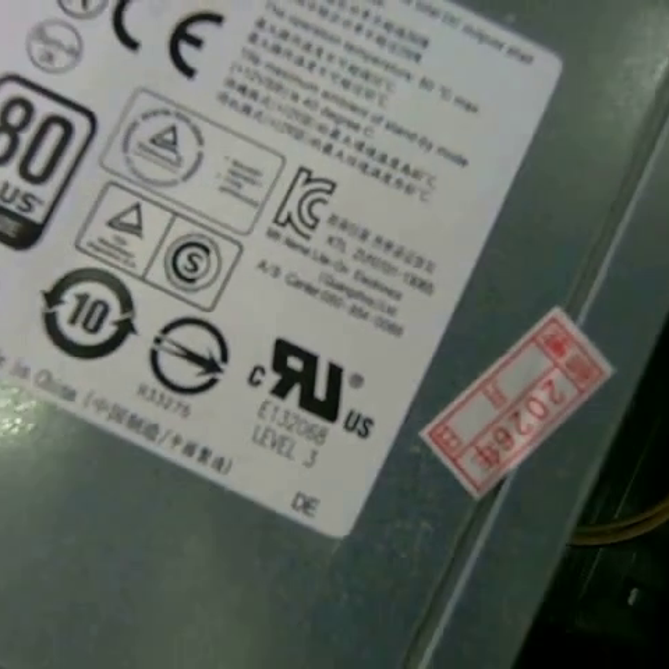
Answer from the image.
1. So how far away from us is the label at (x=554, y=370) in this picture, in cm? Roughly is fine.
4cm
